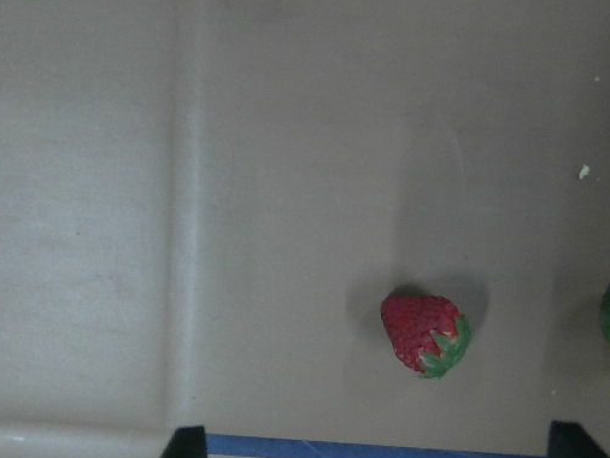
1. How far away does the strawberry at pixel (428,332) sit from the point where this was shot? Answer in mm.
About 214 millimetres
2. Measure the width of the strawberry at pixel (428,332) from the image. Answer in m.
About 0.039 metres
